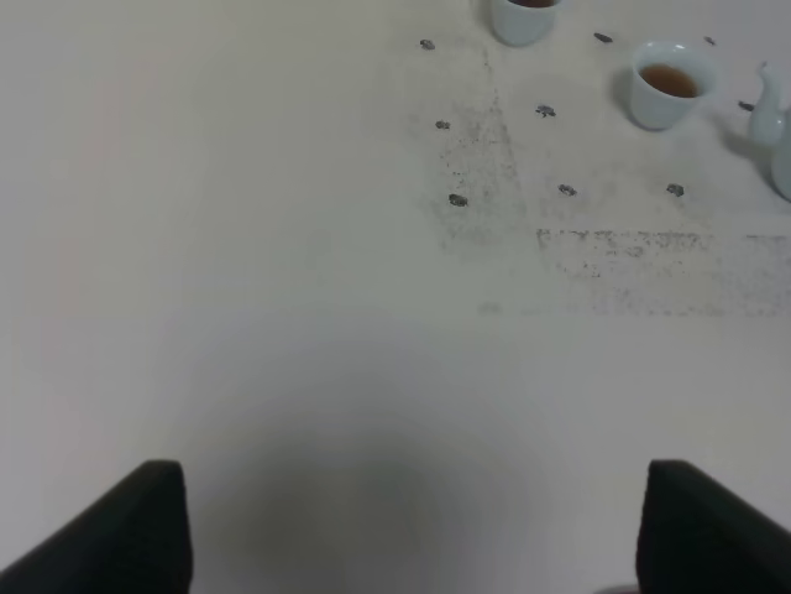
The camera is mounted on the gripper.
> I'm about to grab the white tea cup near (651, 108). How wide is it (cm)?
That'd be about 5.2 cm.
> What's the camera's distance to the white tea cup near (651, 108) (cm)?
It's roughly 49.3 cm from the lens.
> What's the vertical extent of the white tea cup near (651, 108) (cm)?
It's 3.4 cm tall.
